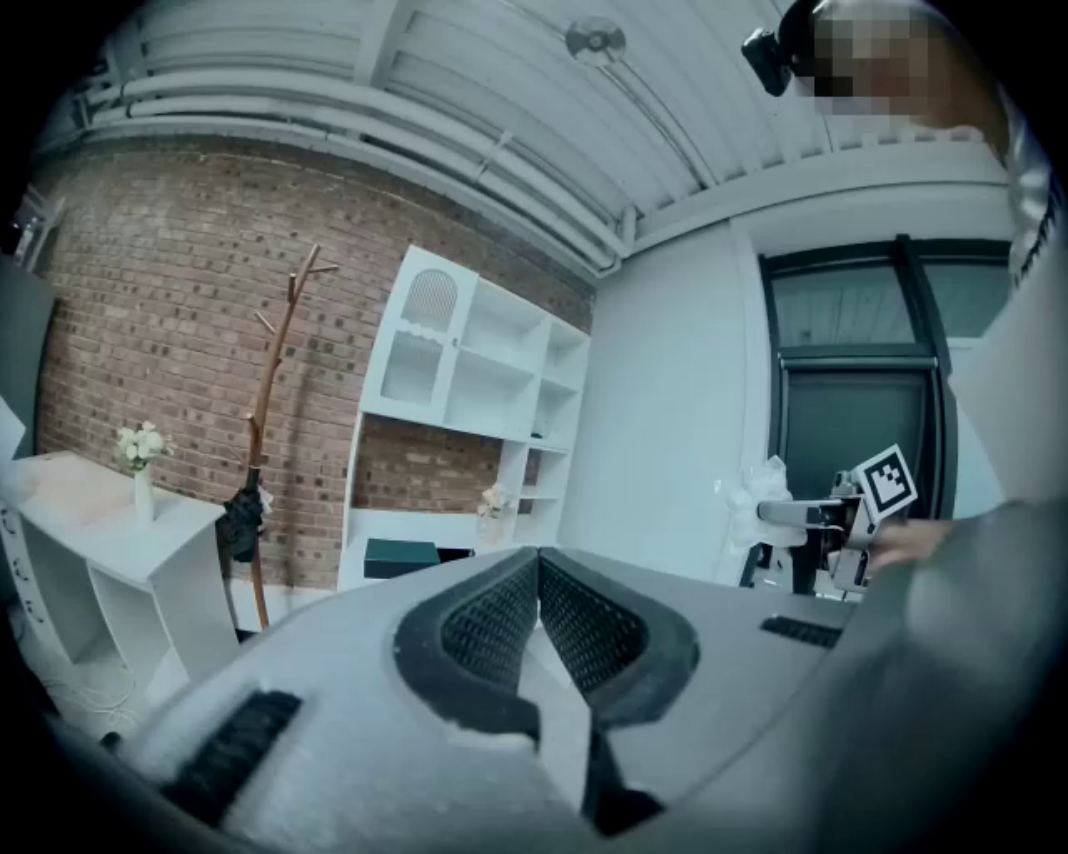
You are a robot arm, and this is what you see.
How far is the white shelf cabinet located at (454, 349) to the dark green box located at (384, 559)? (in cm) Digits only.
76.3
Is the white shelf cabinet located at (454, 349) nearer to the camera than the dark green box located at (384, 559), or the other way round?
dark green box
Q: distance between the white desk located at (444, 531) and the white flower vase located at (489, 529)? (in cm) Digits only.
22.2
